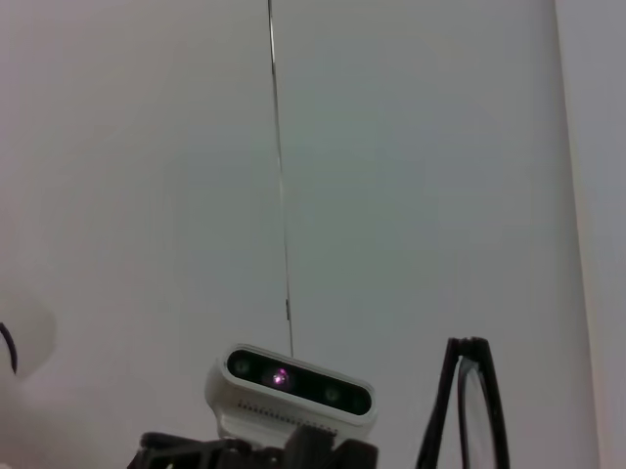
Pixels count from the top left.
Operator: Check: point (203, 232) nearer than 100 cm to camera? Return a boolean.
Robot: True
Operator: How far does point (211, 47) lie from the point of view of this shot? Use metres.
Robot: The distance between the lens and point (211, 47) is 0.755 m.
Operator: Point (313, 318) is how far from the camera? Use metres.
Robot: In this image, the depth of point (313, 318) is roughly 0.737 m.
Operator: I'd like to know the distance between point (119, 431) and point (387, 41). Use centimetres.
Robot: The segment joining point (119, 431) and point (387, 41) has a length of 58.5 cm.
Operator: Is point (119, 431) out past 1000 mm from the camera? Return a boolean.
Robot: False
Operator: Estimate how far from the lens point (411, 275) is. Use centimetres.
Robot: From the viewpoint of this photo, point (411, 275) is 75.4 cm away.
